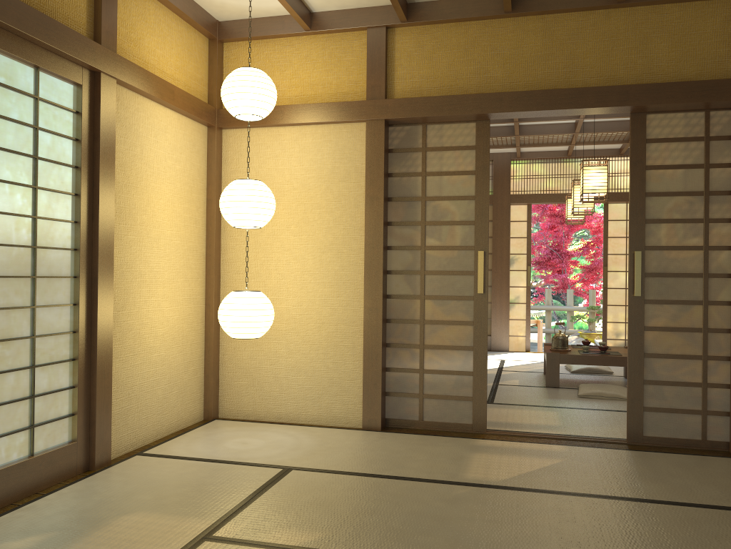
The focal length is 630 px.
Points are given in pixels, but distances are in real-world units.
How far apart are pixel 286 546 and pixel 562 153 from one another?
8.02m

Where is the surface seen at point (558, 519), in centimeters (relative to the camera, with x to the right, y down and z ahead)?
(88, 111, 288)

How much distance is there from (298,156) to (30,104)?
1.98m

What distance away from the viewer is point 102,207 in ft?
11.7

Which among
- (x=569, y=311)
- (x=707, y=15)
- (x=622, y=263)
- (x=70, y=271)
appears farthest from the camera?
(x=569, y=311)

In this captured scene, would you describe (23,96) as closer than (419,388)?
Yes

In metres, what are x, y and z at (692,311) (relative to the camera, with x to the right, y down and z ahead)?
(2.17, 0.24, 4.19)

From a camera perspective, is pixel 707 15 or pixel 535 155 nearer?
pixel 707 15

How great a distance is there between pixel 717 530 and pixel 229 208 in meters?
3.09

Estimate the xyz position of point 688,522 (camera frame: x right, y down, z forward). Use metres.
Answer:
(1.46, 1.12, 2.86)

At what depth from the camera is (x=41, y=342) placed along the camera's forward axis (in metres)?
3.23

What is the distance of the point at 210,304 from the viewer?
4.81m

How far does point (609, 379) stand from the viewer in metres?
6.92

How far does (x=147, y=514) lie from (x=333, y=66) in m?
3.27

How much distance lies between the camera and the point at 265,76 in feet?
13.3

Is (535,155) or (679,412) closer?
(679,412)

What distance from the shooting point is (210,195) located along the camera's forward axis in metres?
4.82

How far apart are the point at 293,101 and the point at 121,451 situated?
2710 millimetres

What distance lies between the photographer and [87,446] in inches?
139

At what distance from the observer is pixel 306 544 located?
258cm

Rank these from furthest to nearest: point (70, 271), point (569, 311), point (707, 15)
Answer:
point (569, 311) > point (707, 15) > point (70, 271)

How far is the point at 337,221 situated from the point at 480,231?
1.04 m

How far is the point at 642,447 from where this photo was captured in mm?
4183
